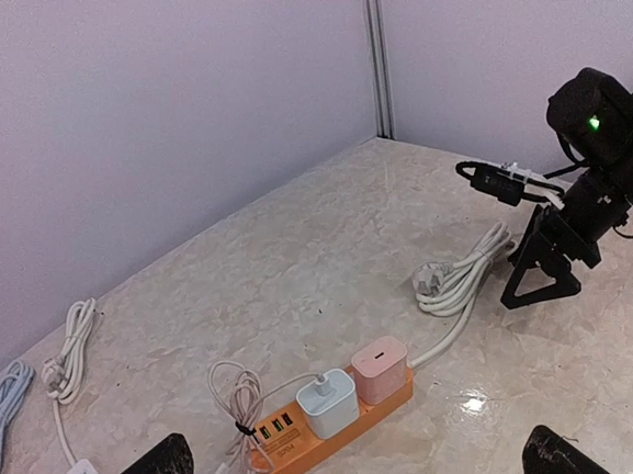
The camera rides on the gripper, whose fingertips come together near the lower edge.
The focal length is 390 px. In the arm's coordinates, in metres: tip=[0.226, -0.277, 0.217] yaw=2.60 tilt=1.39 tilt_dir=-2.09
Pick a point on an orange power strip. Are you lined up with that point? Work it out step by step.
Orange power strip: pixel (293, 447)
Going straight down, the gripper lands: below the image
Gap right in the image ≈ -0.069 m
Gap up in the image ≈ 0.095 m
Image right, in the arm's axes = (cos(yaw), sin(yaw)) = (cos(2.60), sin(2.60)) = (-0.857, 0.516)
Image up, in the arm's axes = (-sin(yaw), cos(yaw)) = (-0.516, -0.857)
Move = gap right * image right + gap up * image up = -0.069 * (-0.857, 0.516) + 0.095 * (-0.516, -0.857) = (0.010, -0.117) m
Goal = tip + move = (0.226, -0.277) + (0.010, -0.117) = (0.236, -0.394) m
Length of the move = sqrt(0.010^2 + (-0.117)^2) = 0.117 m
Lined up (within 0.02 m)? 0.117 >= 0.02, so no
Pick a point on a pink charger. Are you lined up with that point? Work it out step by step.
Pink charger: pixel (379, 364)
Going straight down, the gripper lands: below the image
Gap right in the image ≈ 0.004 m
Gap up in the image ≈ 0.141 m
Image right, in the arm's axes = (cos(yaw), sin(yaw)) = (cos(2.60), sin(2.60)) = (-0.857, 0.516)
Image up, in the arm's axes = (-sin(yaw), cos(yaw)) = (-0.516, -0.857)
Move = gap right * image right + gap up * image up = 0.004 * (-0.857, 0.516) + 0.141 * (-0.516, -0.857) = (-0.076, -0.119) m
Goal = tip + move = (0.226, -0.277) + (-0.076, -0.119) = (0.150, -0.396) m
Length of the move = sqrt((-0.076)^2 + (-0.119)^2) = 0.141 m
Lined up (within 0.02 m)? 0.141 >= 0.02, so no
